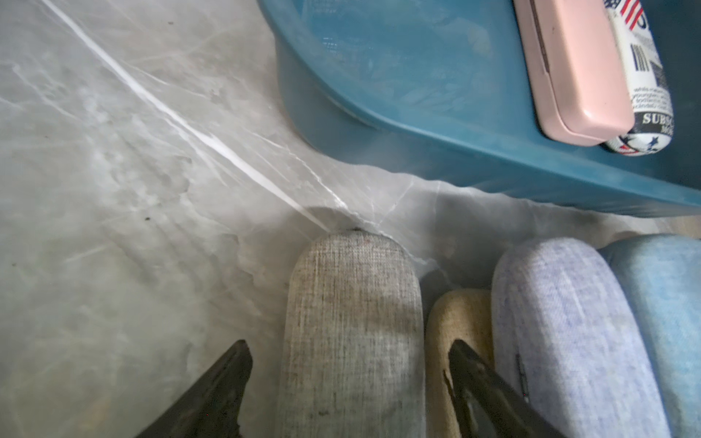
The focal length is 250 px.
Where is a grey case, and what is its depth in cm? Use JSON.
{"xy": [352, 303], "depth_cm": 9.5}
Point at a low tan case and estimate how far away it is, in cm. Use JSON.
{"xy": [455, 315], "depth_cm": 12.0}
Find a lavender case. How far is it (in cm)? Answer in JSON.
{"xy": [561, 322], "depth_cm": 8.6}
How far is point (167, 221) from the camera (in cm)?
11.0
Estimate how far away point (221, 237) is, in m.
0.115
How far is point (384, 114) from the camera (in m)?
0.069
